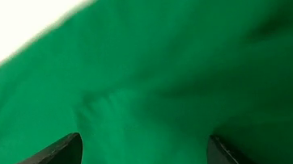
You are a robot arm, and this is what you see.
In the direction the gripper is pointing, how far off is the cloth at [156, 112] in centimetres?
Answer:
2.1 cm.
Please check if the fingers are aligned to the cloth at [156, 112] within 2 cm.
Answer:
Yes.
